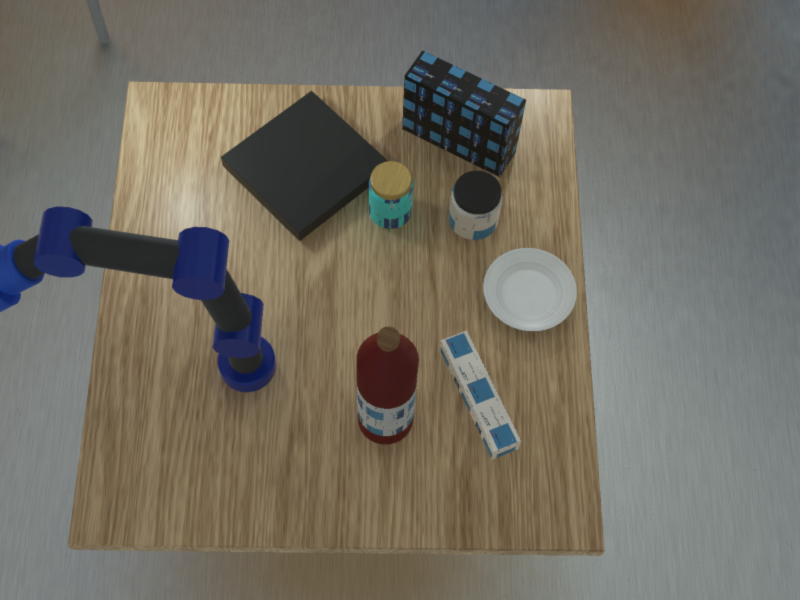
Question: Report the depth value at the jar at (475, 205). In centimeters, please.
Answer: 193cm.

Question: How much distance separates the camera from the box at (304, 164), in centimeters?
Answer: 203cm.

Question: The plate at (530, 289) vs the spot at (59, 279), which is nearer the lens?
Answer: The plate at (530, 289).

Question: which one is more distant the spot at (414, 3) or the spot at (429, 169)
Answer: The spot at (414, 3).

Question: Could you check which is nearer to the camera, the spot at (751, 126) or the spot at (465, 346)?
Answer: The spot at (465, 346).

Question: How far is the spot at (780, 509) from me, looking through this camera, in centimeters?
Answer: 248cm.

